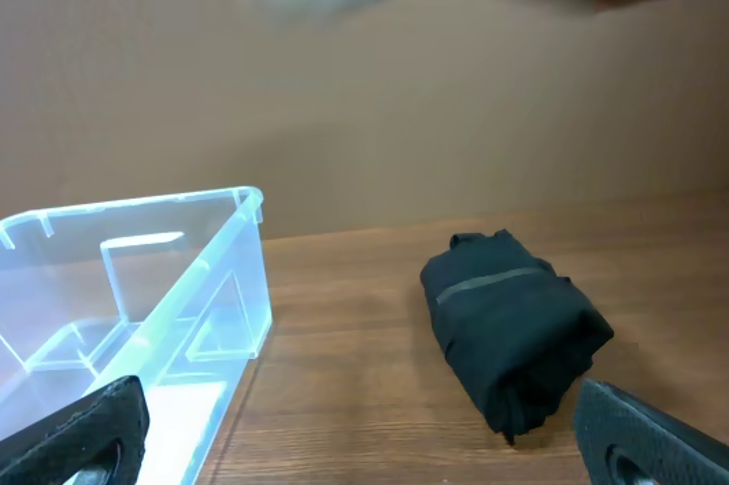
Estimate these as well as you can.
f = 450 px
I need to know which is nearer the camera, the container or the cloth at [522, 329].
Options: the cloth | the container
the cloth

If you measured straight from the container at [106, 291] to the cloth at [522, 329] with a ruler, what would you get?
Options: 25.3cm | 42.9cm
42.9cm

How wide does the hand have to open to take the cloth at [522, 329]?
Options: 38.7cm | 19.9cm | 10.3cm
10.3cm

